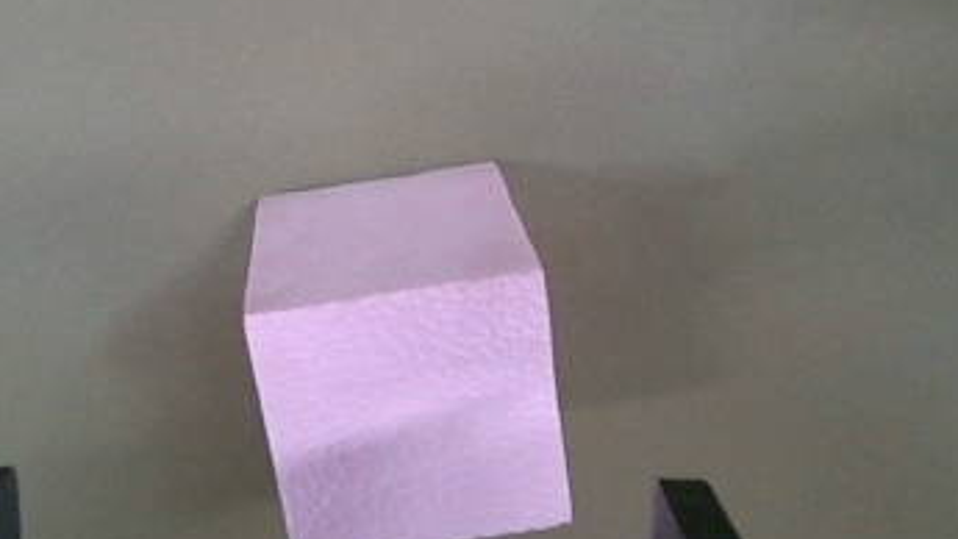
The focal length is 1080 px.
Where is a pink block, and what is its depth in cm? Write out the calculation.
Position in the image: (392, 304)
Edge pixels: (260, 385), (548, 340)
Size in pixels = √((548 − 260)² + (385 − 340)²) = 291 px
Physical size ≈ 5.6 cm
Distance = focal length × physical size ÷ size in pixels = 1080 × 5.6 ÷ 291 = 20.8 cm
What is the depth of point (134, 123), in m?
0.26
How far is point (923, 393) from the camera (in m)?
0.30
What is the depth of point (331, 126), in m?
0.27
